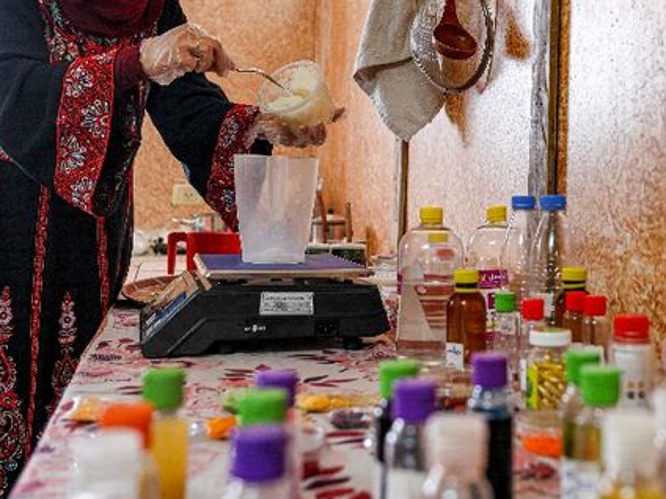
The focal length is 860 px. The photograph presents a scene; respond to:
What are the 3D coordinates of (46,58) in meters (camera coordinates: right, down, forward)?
(-0.52, -0.35, 1.60)

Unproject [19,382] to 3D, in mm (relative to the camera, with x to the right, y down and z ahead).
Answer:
(-574, 241, 1682)

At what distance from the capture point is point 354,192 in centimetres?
353

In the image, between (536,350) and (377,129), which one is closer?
(536,350)

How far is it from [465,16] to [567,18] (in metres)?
0.43

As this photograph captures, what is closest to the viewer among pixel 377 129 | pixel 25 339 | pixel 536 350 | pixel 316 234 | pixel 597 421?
pixel 597 421

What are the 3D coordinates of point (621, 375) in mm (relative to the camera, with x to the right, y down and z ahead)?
(242, 106, 711)

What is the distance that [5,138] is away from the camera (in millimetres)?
1483

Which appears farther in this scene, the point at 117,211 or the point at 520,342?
the point at 117,211

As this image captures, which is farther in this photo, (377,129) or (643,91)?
(377,129)

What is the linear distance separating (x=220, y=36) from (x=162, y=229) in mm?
980

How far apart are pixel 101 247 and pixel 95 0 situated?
49cm

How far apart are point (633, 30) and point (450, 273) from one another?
57 cm

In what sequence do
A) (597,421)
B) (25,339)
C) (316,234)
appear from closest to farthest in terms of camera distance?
1. (597,421)
2. (25,339)
3. (316,234)

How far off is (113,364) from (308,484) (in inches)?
21.9

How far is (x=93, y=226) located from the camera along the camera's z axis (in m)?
1.74

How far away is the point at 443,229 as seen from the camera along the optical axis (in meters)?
1.58

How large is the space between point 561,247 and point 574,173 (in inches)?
5.7

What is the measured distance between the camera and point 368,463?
808mm

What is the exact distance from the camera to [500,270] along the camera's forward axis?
4.56 feet

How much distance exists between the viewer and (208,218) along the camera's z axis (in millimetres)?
3982

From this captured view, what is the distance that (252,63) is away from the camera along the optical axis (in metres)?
4.26

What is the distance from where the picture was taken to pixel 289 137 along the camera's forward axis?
5.67ft
